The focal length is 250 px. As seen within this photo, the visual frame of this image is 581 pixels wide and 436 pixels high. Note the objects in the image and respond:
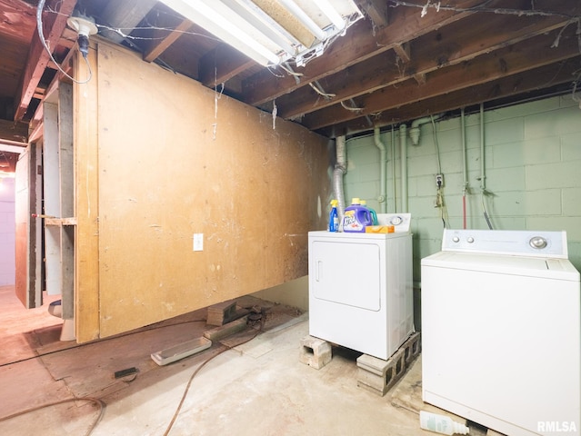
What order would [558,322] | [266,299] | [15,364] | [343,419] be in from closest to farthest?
[558,322] < [343,419] < [15,364] < [266,299]

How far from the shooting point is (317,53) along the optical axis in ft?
4.46

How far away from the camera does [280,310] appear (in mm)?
3418

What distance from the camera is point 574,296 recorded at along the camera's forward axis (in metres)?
1.16

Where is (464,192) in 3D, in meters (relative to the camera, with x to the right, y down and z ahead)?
(1.59, -0.24, 2.33)

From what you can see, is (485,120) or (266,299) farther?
(266,299)

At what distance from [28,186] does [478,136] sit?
13.8 feet

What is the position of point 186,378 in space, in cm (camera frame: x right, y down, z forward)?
(-78, 120, 189)

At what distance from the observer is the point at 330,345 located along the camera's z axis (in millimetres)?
2147

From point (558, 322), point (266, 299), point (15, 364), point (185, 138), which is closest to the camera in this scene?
point (558, 322)

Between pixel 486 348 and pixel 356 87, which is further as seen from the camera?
pixel 356 87

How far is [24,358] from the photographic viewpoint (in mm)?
2196

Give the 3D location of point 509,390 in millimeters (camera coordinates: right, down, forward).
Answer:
(1136, 893, 1314)

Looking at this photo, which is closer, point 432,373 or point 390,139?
point 432,373

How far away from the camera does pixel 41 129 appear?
213 centimetres

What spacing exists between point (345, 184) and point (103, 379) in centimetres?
289

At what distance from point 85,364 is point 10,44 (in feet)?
8.02

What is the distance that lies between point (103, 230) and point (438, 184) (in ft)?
8.85

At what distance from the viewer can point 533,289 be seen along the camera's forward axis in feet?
4.13

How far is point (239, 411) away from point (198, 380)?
0.49 meters

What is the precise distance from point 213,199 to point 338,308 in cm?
130

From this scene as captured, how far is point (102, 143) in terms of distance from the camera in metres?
1.40

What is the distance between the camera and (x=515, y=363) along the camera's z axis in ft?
4.25
